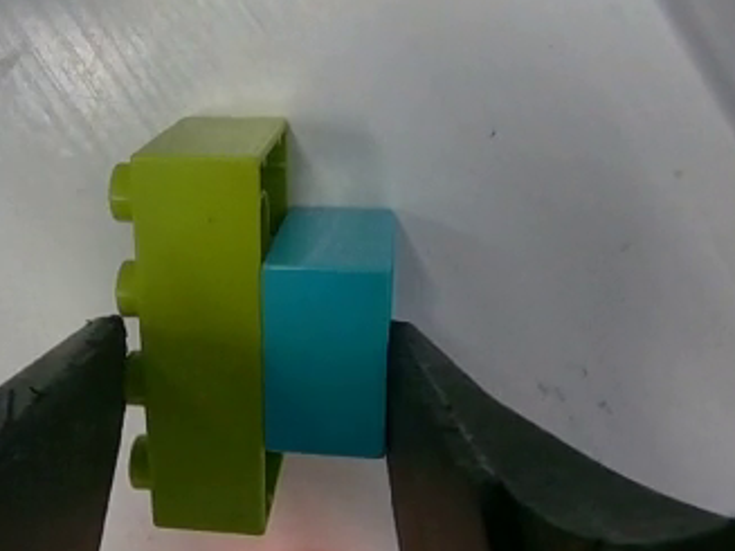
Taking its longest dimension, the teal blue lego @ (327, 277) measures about 4.2cm.
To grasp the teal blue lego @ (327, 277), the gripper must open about 1.8cm.
